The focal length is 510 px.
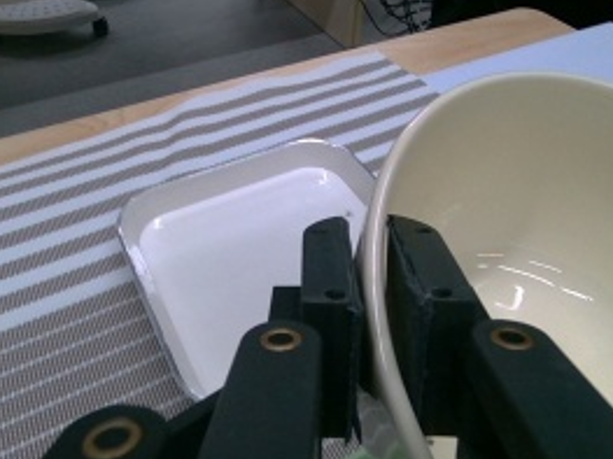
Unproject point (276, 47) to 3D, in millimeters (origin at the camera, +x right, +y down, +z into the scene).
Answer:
(-99, -598, 1664)

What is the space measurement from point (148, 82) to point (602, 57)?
1.295 m

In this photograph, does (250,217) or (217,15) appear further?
(217,15)

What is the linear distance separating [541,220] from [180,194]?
21.9 cm

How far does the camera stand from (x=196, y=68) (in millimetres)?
1556

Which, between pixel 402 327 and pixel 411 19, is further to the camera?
pixel 411 19

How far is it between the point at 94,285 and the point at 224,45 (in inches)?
60.23

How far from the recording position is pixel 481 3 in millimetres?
1397

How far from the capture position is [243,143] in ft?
1.181

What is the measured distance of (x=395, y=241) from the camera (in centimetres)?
8.9

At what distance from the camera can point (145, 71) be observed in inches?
60.56

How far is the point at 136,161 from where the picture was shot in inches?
13.48

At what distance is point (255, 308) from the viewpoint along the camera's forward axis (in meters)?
0.265

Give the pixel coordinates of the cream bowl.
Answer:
(611, 276)

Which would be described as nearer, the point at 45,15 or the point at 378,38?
the point at 45,15

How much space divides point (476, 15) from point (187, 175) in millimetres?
1360

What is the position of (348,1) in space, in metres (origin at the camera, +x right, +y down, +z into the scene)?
(0.133, -0.723, 1.595)

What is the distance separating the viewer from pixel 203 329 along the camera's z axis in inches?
10.06
